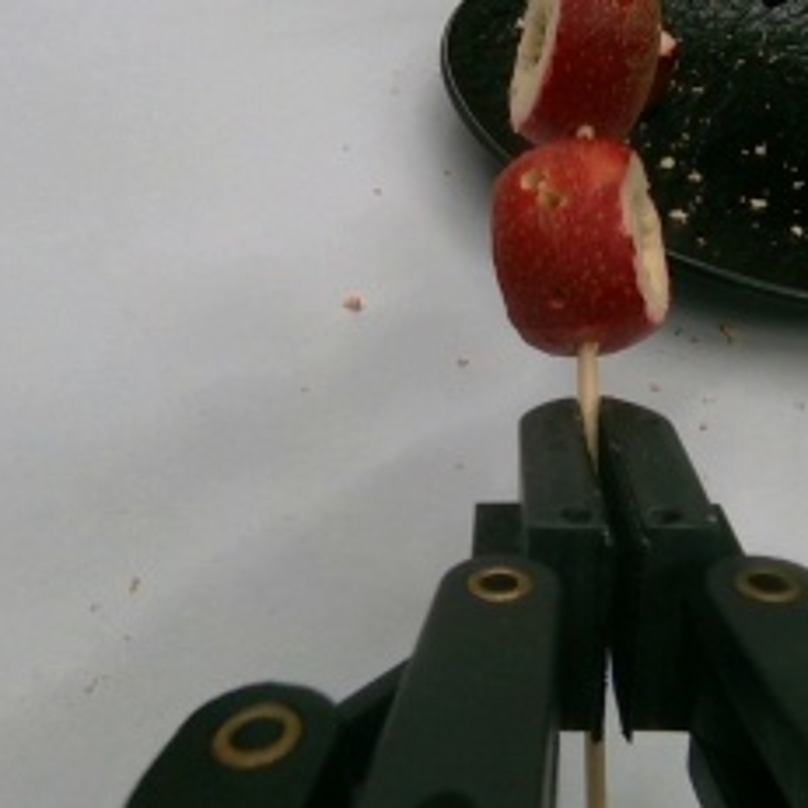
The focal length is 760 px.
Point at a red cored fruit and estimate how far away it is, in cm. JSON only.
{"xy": [575, 218], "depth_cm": 8.5}
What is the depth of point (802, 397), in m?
0.189
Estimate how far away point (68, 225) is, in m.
0.196
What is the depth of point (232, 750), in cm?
5.5
